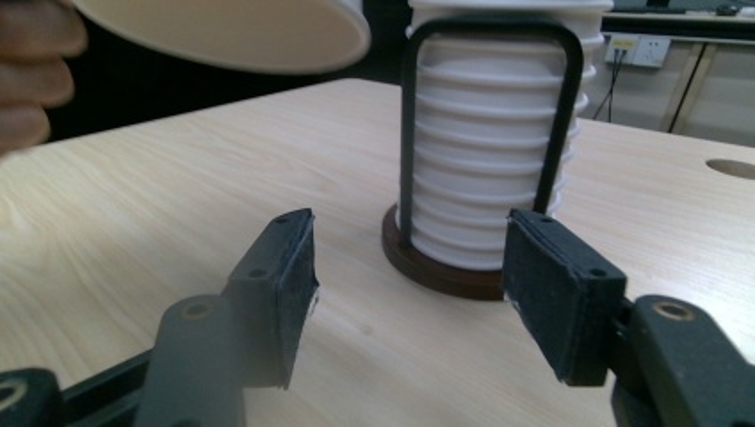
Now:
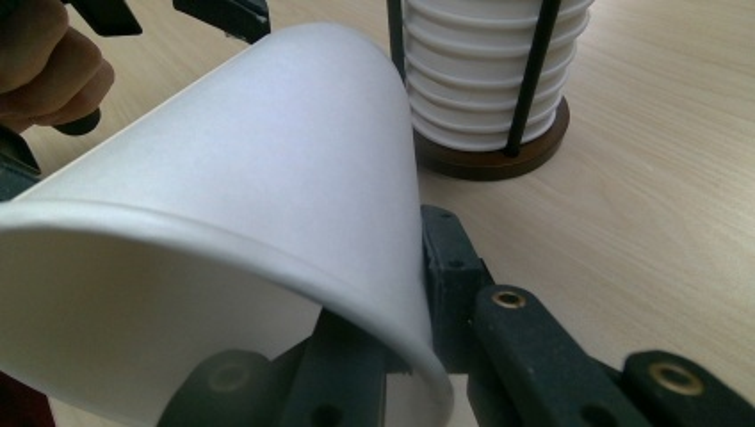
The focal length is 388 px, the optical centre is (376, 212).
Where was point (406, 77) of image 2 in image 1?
[413, 200]
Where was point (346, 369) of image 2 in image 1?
on the gripper
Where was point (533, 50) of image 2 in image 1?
[545, 166]
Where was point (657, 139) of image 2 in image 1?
[639, 251]
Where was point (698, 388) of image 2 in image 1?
on the gripper
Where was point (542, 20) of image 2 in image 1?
[553, 140]
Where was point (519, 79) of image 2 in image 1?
[531, 194]
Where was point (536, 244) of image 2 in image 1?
hidden
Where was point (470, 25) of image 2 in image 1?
[489, 146]
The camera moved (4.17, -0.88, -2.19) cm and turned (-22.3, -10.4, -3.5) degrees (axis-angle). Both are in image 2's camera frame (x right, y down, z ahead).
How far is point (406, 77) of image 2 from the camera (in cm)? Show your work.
Same point in image 1: (413, 200)
Lens distortion: small
With the camera's turn undone = (413, 200) rotated by (22.3, 10.4, 3.5) degrees = (500, 40)
Shift in x = 500 - 406 = 94 px
Pixels from centre = 500 - 376 = 124 px
Depth = (focal length * move right - pixels from centre * move ahead) / shift = (388 * 4.17 - 124 * (-2.19)) / 94 = (1617.96 - (-271.56)) / 94 = 1889.52 / 94 = 20.1 cm
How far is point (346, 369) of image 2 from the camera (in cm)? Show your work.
Same point in image 1: it moves with the camera, so can't triangulate
Estimated depth ~ 5.5 cm
